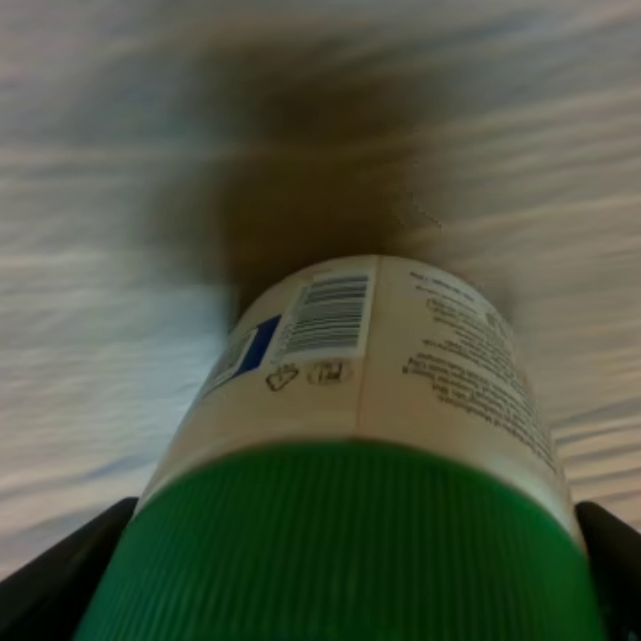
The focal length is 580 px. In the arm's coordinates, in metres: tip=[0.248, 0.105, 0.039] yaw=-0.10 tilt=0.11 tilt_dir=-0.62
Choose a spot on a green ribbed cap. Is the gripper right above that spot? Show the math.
Green ribbed cap: pixel (353, 540)
Going straight down, the gripper lands at: (347, 373)
Error right in the picture ~ -0.003 m
Error up in the picture ~ 0.029 m (as if seen from straight overhead; perspective puts the point's pixel below the landing spot)
Picture right, in the arm's axes = (cos(yaw), sin(yaw)) = (cos(-0.10), sin(-0.10)) = (0.995, -0.100)
Picture up, in the arm's axes = (-sin(yaw), cos(yaw)) = (0.100, 0.995)
Move = error right * picture right + error up * picture up = -0.003 * (0.995, -0.100) + 0.029 * (0.100, 0.995) = (0.000, 0.029) m
Goal = tip + move = (0.248, 0.105) + (0.000, 0.029) = (0.248, 0.134) m
Length of the move = sqrt(0.000**2 + 0.029**2) = 0.029 m
Lined up (within 0.02 m)? 0.029 >= 0.02, so no
